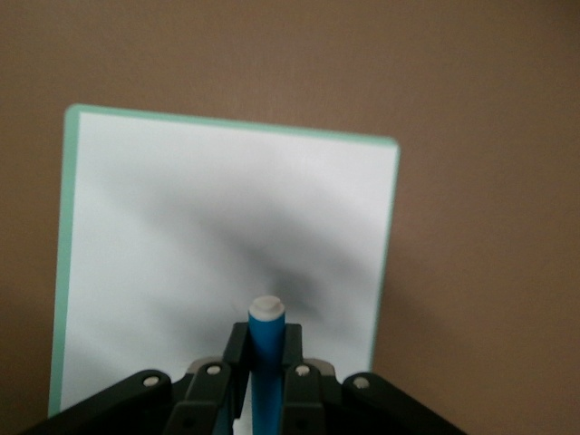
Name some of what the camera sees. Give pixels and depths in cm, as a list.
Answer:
- blue marker [266,363]: 15.4 cm

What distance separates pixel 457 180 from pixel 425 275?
0.224 ft

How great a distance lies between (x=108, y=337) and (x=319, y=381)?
0.192 meters

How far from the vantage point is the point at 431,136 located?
23.7 centimetres

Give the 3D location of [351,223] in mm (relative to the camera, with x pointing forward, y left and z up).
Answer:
(239, -40, -3)

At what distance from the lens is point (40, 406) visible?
0.248 m

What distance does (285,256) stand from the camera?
240 mm

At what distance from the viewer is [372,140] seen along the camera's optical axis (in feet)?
0.773

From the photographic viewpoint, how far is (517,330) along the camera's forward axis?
24.7 centimetres

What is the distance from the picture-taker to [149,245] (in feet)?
0.784

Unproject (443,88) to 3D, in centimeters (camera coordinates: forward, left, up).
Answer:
(23.5, -10.2, 8.8)

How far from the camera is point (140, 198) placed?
237mm

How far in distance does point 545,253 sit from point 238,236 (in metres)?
0.214

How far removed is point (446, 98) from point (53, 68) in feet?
0.865

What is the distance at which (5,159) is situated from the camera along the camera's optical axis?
0.236 metres
